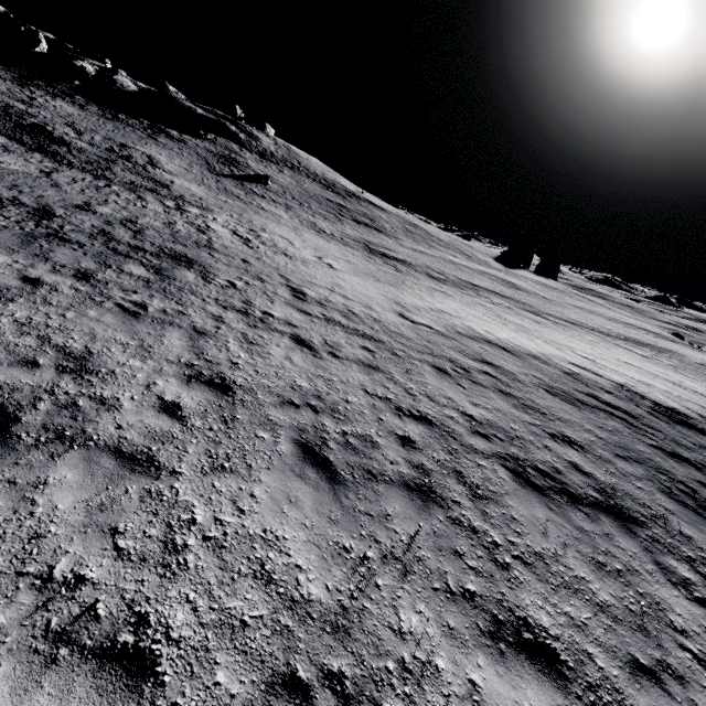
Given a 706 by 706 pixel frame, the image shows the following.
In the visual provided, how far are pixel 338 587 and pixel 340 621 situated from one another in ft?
1.11

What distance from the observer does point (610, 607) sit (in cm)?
473

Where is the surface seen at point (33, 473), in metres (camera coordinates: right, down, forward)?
(-3.56, 1.34, 3.93)

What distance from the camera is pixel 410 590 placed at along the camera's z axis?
4.09 metres

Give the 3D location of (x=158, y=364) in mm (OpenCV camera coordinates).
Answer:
(-3572, 213, 6477)

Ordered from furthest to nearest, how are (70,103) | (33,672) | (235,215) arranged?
(70,103) → (235,215) → (33,672)

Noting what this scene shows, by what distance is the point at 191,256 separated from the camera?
44.9ft

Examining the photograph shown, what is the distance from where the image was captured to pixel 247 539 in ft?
13.2

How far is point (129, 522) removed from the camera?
12.4 feet

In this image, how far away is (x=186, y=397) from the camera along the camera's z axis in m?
5.89

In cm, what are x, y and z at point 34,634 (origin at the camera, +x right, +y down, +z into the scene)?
(-249, 221, 277)

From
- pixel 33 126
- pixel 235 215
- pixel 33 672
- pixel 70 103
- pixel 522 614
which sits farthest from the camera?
pixel 70 103

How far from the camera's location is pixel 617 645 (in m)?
4.25

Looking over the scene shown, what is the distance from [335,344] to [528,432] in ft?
17.5

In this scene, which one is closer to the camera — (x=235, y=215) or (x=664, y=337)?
(x=235, y=215)

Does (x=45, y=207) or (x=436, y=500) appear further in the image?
(x=45, y=207)

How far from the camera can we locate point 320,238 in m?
28.0

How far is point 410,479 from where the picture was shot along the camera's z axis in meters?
5.75

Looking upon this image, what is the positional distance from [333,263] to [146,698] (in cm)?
2037

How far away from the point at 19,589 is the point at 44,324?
5.31 m

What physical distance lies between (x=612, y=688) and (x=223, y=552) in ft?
14.6

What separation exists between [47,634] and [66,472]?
69.3 inches

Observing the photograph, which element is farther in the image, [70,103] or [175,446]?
[70,103]
